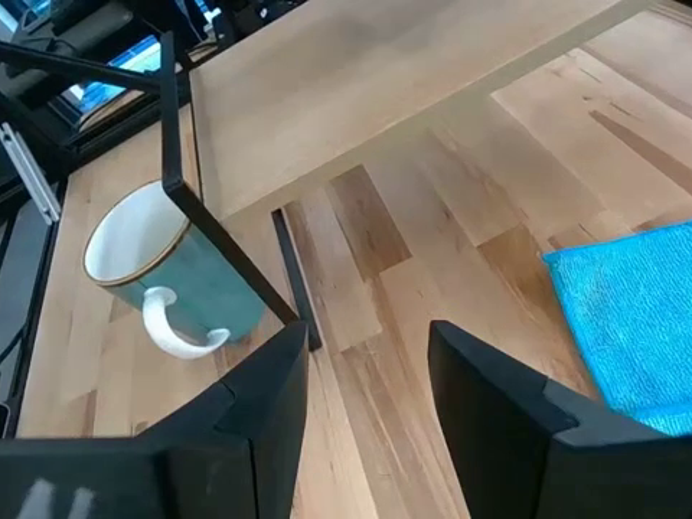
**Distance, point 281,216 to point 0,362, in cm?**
32.8 centimeters

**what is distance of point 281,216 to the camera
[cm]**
45.7 centimeters

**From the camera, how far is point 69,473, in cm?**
3.4 centimeters

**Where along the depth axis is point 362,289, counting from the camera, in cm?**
36.9 centimeters

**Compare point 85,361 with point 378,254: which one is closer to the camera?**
point 378,254

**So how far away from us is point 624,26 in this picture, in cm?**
42.7 centimeters

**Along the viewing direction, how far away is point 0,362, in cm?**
46.5 centimeters

